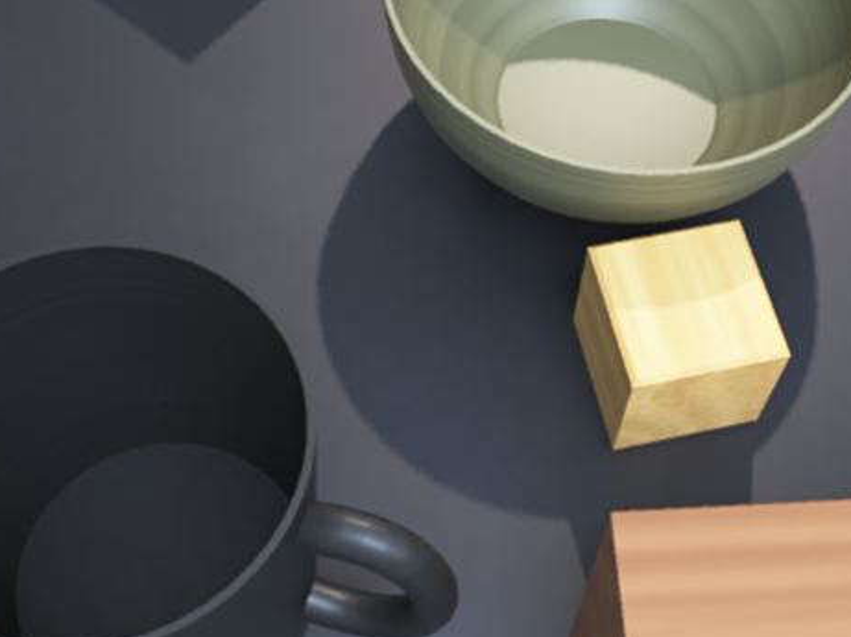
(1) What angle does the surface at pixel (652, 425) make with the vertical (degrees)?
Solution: 0 degrees
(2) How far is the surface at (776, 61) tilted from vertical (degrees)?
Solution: 44 degrees
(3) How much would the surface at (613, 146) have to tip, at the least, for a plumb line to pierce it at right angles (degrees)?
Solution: 0 degrees
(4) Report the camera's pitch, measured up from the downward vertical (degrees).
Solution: 29 degrees
